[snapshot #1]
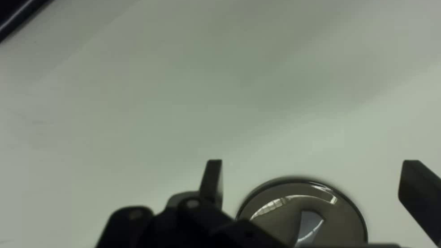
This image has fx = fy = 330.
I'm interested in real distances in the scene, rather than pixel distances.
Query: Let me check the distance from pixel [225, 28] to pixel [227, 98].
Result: 52 millimeters.
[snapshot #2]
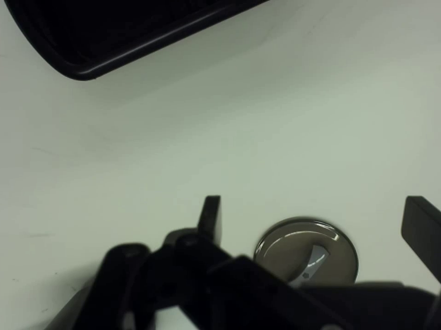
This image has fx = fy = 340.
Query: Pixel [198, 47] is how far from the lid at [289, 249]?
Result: 224 millimeters.
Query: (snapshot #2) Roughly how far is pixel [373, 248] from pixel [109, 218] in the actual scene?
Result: 290 millimeters.
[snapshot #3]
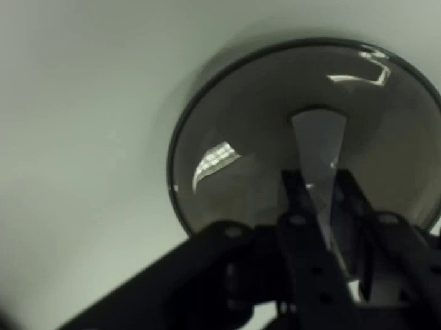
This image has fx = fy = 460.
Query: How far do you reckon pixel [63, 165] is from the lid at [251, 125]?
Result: 85 millimeters.
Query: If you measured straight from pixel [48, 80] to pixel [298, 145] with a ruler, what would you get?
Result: 100 millimeters.
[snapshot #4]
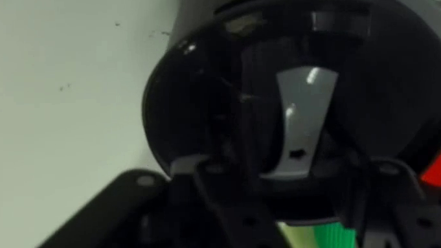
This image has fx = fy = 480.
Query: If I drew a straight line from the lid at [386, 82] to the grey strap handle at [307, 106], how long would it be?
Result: 27 millimeters.
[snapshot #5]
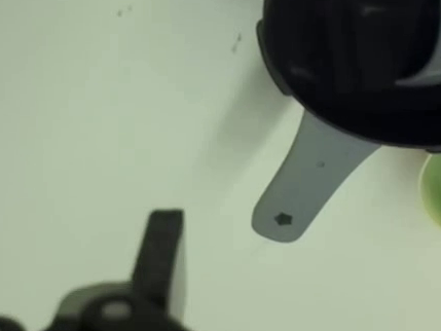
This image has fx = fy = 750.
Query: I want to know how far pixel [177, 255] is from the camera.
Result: 138 millimeters.
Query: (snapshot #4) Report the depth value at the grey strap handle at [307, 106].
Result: 161 millimeters.
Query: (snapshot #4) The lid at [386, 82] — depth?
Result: 161 millimeters.
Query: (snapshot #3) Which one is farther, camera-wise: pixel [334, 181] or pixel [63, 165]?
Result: Pixel [63, 165].
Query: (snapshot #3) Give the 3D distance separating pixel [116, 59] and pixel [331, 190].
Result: 94 millimeters.
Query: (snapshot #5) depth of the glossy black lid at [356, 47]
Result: 241 millimeters.
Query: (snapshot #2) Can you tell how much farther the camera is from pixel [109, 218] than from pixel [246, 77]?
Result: 72 millimeters.
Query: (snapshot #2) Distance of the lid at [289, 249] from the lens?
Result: 354 millimeters.
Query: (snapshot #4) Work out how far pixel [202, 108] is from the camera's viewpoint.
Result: 170 millimeters.
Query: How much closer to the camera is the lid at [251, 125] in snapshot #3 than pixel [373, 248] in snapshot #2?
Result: 169 millimeters.
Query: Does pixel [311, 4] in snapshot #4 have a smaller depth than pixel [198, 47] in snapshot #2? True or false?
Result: True.
